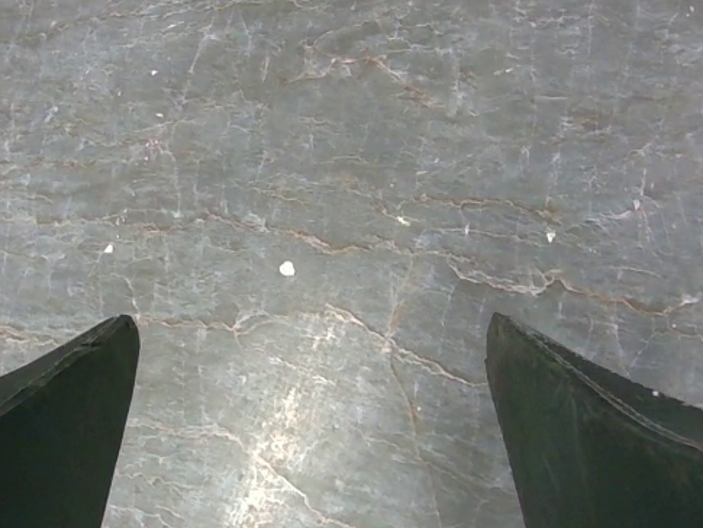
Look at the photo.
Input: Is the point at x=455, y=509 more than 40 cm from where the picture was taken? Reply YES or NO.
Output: NO
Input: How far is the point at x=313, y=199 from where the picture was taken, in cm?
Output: About 28.2 cm.
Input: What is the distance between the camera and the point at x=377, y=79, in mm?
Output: Somewhere near 286 mm.
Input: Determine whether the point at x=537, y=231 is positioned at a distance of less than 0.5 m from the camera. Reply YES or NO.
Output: YES
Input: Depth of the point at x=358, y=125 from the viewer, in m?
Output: Around 0.283 m.
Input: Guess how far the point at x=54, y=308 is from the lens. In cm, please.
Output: Around 31.0 cm.
